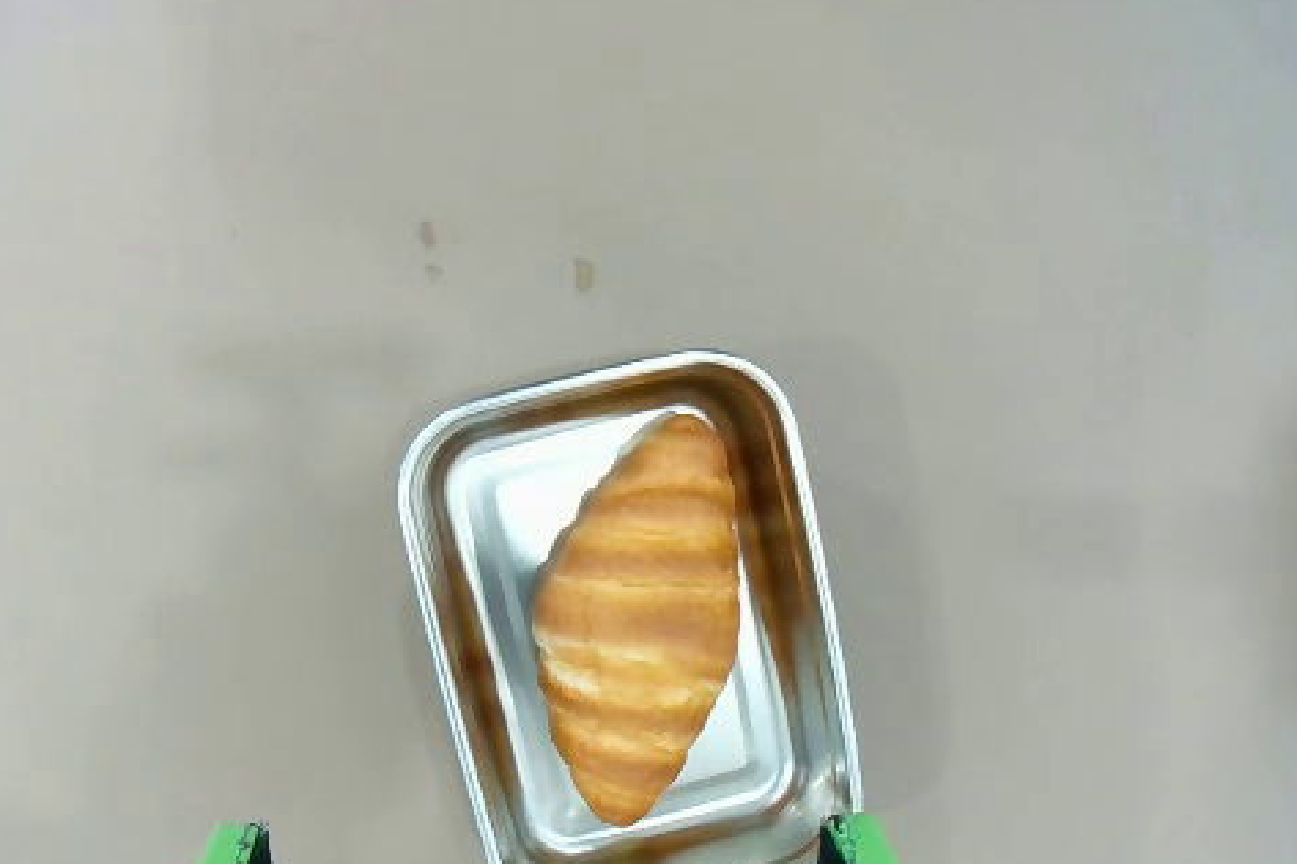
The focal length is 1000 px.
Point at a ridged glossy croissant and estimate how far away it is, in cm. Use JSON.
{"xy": [637, 593], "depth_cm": 32.0}
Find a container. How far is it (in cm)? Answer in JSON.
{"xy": [497, 475], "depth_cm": 35.5}
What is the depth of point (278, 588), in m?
0.361
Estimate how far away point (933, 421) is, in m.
0.352
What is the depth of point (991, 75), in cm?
33.2
